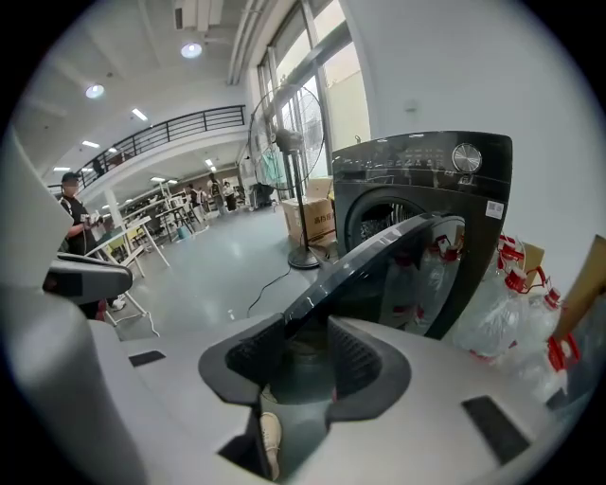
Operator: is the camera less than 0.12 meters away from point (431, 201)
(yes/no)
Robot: No
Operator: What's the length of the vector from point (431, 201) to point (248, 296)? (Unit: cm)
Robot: 124.8 centimeters
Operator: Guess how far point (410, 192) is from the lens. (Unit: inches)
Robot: 13.1 inches
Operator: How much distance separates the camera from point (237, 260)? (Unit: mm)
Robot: 1652 millimeters
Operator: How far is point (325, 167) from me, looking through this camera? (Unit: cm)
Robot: 218.3 centimeters
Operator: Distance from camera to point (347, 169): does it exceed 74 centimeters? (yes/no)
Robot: No
